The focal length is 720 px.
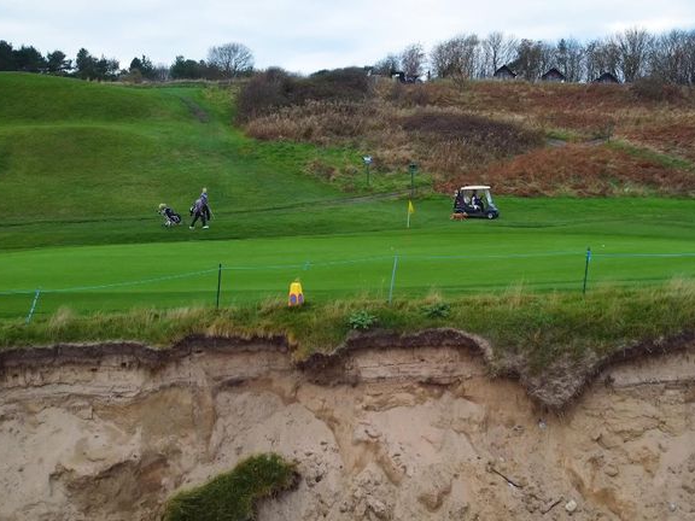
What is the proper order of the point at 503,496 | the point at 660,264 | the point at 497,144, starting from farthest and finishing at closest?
the point at 497,144 > the point at 660,264 > the point at 503,496

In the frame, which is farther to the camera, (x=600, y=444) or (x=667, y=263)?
(x=667, y=263)

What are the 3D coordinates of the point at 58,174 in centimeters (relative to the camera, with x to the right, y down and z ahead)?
(-1700, -509, 4355)

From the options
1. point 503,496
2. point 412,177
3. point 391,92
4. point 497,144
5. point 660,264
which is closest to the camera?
point 503,496

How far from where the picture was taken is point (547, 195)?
1509 inches

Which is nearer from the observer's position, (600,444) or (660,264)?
(600,444)

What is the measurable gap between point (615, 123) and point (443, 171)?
27213 millimetres

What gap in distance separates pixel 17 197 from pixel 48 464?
103 ft

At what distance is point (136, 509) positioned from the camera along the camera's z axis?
36.6 feet

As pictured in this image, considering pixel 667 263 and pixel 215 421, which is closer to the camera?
pixel 215 421

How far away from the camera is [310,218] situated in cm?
3180

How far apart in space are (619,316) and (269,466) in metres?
5.92

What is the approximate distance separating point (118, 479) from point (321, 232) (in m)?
18.8

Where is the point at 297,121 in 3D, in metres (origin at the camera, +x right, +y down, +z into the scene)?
(-3.75, -10.51, 54.53)

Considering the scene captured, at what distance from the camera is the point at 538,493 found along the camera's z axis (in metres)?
10.3

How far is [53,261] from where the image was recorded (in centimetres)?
1971

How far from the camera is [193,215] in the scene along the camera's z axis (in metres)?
29.1

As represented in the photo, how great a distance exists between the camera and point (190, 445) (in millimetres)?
11354

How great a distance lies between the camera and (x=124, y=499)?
11.2m

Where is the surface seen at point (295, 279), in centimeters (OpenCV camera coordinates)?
(-111, 40, 1539)

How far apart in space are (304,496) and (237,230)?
761 inches

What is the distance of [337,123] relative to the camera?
176 ft

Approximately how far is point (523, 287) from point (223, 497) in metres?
6.53
